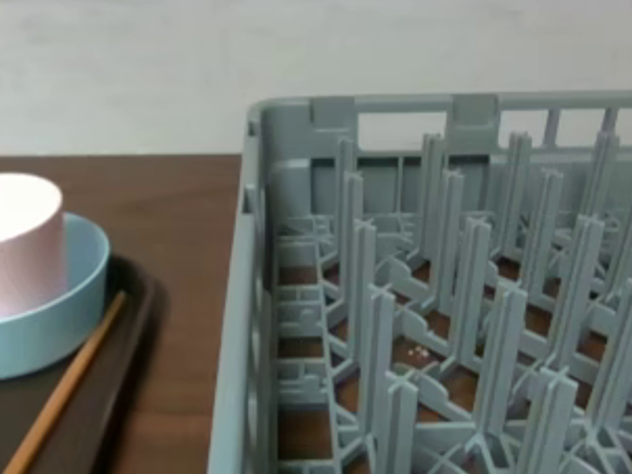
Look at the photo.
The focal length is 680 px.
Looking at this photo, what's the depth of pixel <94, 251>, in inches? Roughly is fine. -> approx. 15 inches
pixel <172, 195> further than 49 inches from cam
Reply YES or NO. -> NO
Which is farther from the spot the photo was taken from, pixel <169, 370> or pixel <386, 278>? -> pixel <386, 278>
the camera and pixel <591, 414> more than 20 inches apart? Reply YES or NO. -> NO
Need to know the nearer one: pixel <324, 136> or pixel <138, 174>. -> pixel <324, 136>
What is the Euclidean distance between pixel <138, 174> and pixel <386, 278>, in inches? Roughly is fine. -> approx. 10 inches
